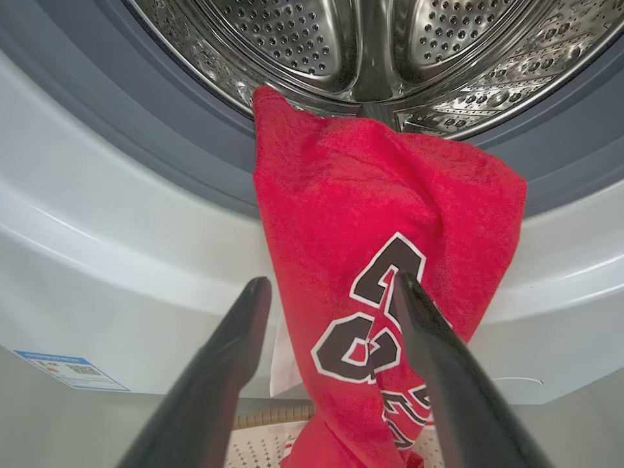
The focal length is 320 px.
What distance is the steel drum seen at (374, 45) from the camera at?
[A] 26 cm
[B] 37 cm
[B]
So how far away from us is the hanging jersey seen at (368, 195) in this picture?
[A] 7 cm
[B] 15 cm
[B]
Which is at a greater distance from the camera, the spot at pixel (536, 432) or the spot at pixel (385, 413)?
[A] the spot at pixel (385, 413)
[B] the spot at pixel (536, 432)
[B]
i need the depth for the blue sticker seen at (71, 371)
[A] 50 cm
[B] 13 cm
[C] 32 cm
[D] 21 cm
[C]
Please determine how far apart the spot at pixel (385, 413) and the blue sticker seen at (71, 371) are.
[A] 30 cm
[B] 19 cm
[A]
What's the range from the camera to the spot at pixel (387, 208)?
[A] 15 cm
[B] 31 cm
[A]
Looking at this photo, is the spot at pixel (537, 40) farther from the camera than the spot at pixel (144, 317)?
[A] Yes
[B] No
[A]
